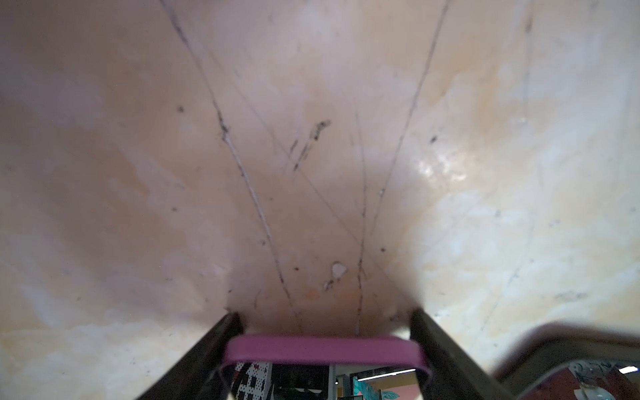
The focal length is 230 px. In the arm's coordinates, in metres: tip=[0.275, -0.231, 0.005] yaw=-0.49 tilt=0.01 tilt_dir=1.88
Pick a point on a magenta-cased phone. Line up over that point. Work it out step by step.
Magenta-cased phone: at (322, 349)
Where the gripper would land: (323, 321)
Offset right in the picture ≈ 0.000 m
Offset up in the picture ≈ 0.010 m, ignoring height (the point only appears below the landing spot because of the viewpoint)
Picture right, in the arm's axes = (cos(yaw), sin(yaw)) = (cos(-0.49), sin(-0.49)) = (0.882, -0.471)
Picture up, in the arm's axes = (-sin(yaw), cos(yaw)) = (0.471, 0.882)
Move = offset right × picture right + offset up × picture up = 0.000 × (0.882, -0.471) + 0.010 × (0.471, 0.882) = (0.005, 0.009) m
New position = tip + move = (0.275, -0.231) + (0.005, 0.009) = (0.280, -0.222) m
Length of the move = √(0.005² + 0.009²) = 0.010 m
Lined up before the move (within 0.02 m)? 0.010 < 0.02, so yes
